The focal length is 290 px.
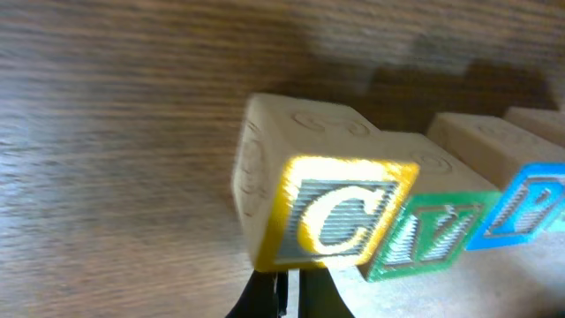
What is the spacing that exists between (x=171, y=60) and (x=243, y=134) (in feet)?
0.080

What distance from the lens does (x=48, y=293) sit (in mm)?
86

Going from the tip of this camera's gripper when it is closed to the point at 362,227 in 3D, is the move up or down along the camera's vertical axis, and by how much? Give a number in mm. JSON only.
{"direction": "up", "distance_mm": 19}

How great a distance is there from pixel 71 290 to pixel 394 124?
11.2cm

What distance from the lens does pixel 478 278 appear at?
170 millimetres

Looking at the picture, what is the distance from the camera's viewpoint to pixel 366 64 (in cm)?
7.5

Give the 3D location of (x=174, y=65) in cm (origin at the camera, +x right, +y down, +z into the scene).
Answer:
(-2.4, -2.1, 6.3)

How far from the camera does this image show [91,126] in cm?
6.4

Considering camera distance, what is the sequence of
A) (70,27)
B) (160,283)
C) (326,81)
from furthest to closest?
1. (160,283)
2. (326,81)
3. (70,27)

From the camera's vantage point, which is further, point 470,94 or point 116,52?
point 470,94

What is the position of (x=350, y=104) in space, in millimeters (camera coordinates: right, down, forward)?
(19, -15, 80)

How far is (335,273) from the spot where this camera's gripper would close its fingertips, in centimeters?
4.0

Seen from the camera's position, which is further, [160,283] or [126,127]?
[160,283]

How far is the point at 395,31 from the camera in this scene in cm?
7.2

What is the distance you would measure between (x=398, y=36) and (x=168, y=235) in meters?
0.086

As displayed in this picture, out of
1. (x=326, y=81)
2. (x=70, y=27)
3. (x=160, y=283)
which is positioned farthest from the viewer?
(x=160, y=283)

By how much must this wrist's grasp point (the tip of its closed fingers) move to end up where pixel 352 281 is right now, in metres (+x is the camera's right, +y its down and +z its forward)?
(0.033, 0.022, 0.035)

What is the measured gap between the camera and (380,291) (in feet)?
0.471

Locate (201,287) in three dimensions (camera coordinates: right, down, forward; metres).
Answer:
(-0.030, 0.047, 0.104)

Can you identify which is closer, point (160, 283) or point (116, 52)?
point (116, 52)

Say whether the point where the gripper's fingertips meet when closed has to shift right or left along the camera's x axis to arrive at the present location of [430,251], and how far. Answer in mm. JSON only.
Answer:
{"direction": "right", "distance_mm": 40}

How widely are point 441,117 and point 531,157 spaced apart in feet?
0.084

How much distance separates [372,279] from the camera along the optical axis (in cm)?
7.5

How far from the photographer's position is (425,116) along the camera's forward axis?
9.0 cm

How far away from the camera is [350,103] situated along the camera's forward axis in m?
0.080

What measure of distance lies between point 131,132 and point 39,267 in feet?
0.168
